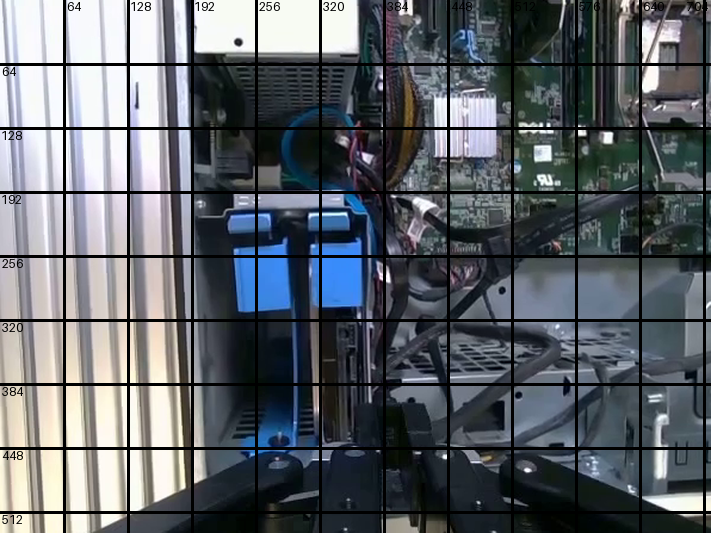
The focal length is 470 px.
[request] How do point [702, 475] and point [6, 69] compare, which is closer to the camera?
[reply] Point [702, 475].
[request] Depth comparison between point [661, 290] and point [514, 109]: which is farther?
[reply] Point [514, 109].
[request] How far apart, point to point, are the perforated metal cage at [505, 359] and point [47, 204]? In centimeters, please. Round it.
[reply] 33 cm.
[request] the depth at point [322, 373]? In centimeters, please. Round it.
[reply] 20 cm.
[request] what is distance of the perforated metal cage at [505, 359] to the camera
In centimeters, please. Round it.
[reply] 29 cm.
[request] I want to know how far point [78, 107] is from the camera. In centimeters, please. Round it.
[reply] 33 cm.
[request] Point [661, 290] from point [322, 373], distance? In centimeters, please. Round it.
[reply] 22 cm.
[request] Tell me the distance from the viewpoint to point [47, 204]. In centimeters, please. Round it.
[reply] 33 cm.
